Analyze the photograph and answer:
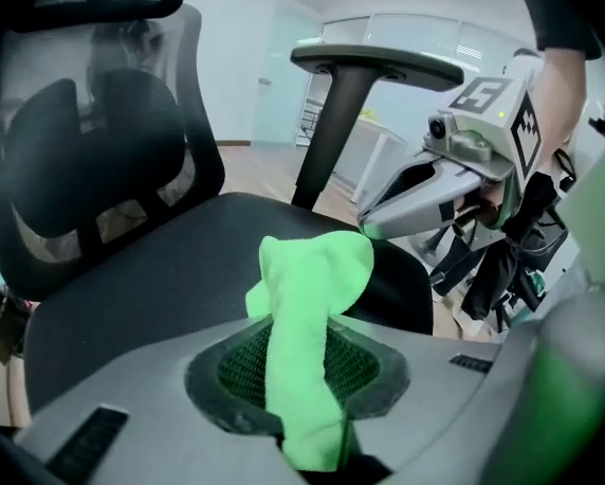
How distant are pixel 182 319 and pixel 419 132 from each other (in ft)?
7.039

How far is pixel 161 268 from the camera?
0.457ft

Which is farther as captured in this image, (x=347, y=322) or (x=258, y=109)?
(x=258, y=109)

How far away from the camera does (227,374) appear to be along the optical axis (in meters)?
0.061

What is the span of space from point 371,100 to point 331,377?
2.306m

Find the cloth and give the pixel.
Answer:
[314, 288]

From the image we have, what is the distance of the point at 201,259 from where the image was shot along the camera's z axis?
161 millimetres

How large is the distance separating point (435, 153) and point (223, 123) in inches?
108.68

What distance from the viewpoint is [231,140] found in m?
2.125

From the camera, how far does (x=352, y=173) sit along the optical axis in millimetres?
1838

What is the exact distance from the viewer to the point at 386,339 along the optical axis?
6.5 cm

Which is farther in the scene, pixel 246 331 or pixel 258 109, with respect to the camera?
pixel 258 109

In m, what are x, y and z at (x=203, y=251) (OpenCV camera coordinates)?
(-0.116, 0.011, 0.169)

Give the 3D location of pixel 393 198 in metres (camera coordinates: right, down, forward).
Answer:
(0.080, -0.038, 0.127)

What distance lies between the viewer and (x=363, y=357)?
6.4 cm

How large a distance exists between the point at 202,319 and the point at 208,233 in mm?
110

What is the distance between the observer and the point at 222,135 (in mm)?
1991

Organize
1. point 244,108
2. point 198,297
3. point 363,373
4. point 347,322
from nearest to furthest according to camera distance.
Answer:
point 363,373 < point 347,322 < point 198,297 < point 244,108
